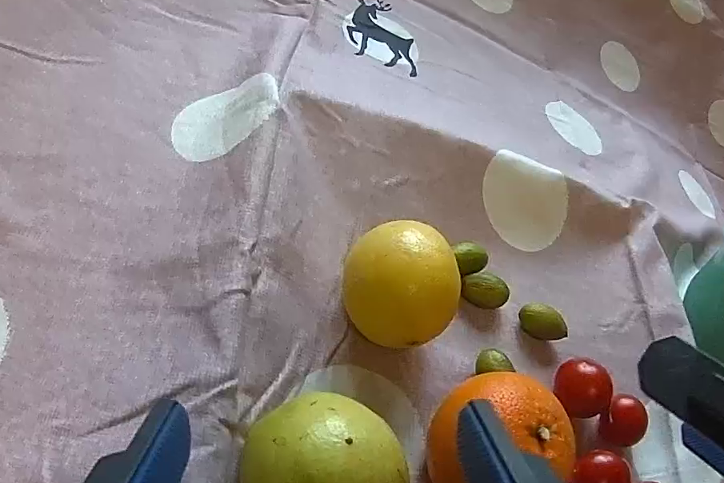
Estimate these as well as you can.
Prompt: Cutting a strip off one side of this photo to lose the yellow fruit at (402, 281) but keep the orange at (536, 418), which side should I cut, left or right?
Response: Left

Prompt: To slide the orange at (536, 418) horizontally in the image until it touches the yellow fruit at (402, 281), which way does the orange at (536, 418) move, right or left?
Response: Left

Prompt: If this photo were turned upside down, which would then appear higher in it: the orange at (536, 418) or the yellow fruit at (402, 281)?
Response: The orange

